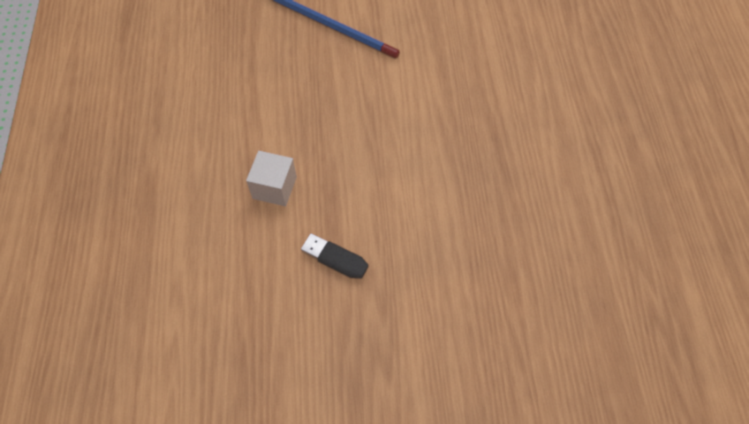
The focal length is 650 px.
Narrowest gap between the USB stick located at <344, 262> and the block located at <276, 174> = 28 millimeters
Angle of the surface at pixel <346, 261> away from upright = 89 deg
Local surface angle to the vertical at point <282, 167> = 90 deg
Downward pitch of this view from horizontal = 62 deg
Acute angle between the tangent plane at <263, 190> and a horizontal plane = 90 deg
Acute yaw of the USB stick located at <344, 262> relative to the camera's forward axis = 62 deg
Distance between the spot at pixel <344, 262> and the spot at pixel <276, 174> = 69 millimeters
